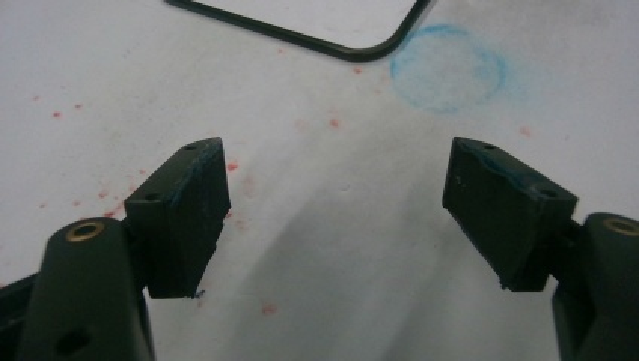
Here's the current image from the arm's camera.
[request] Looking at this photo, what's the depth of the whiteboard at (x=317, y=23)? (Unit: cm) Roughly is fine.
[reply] 16cm
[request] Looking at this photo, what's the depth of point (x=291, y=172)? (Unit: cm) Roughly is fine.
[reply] 13cm
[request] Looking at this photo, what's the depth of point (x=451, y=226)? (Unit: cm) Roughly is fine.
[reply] 11cm
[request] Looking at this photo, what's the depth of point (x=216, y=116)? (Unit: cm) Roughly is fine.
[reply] 15cm
